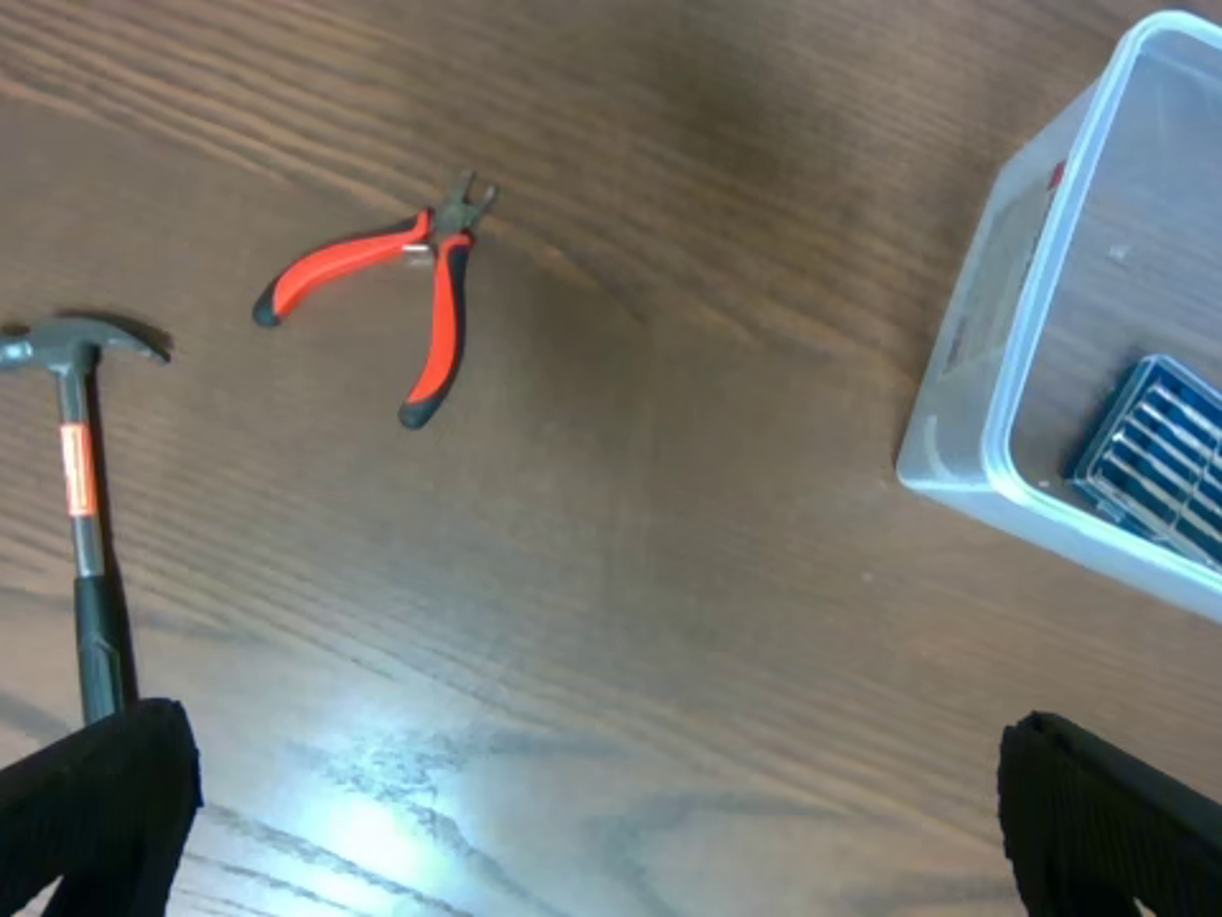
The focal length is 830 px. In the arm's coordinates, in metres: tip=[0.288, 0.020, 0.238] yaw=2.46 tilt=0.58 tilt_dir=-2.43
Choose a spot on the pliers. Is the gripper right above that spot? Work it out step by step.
Pliers: at (434, 233)
Spot straight below the gripper: (526, 611)
Error right in the image ~ -0.043 m
Error up in the image ~ 0.157 m
Image right, in the arm's axes = (cos(yaw), sin(yaw)) = (cos(2.46), sin(2.46)) = (-0.777, 0.630)
Image up, in the arm's axes = (-sin(yaw), cos(yaw)) = (-0.630, -0.777)
Move = error right * image right + error up * image up = -0.043 * (-0.777, 0.630) + 0.157 * (-0.630, -0.777) = (-0.065, -0.149) m
New position = tip + move = (0.288, 0.020) + (-0.065, -0.149) = (0.223, -0.129) m
Distance to move = sqrt((-0.065)**2 + (-0.149)**2) = 0.163 m
Lined up (within 0.02 m)? 0.163 >= 0.02, so no
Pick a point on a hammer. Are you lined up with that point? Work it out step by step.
Hammer: at (62, 345)
Spot straight below the gripper: (526, 611)
Error right in the image ~ -0.185 m
Error up in the image ~ 0.102 m
Image right, in the arm's axes = (cos(yaw), sin(yaw)) = (cos(2.46), sin(2.46)) = (-0.777, 0.630)
Image up, in the arm's axes = (-sin(yaw), cos(yaw)) = (-0.630, -0.777)
Move = error right * image right + error up * image up = -0.185 * (-0.777, 0.630) + 0.102 * (-0.630, -0.777) = (0.079, -0.196) m
New position = tip + move = (0.288, 0.020) + (0.079, -0.196) = (0.367, -0.176) m
Distance to move = sqrt(0.079**2 + (-0.196)**2) = 0.211 m
Lined up (within 0.02 m)? 0.211 >= 0.02, so no
